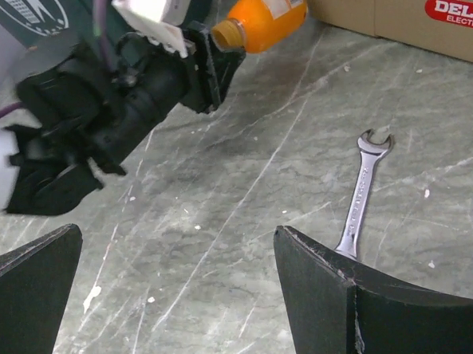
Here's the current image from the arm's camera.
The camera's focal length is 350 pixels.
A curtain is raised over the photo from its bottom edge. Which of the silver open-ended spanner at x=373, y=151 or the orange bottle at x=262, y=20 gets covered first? the silver open-ended spanner
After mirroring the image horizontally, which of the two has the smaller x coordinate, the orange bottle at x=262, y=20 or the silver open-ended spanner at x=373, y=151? the silver open-ended spanner
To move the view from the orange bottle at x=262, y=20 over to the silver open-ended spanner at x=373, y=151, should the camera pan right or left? right
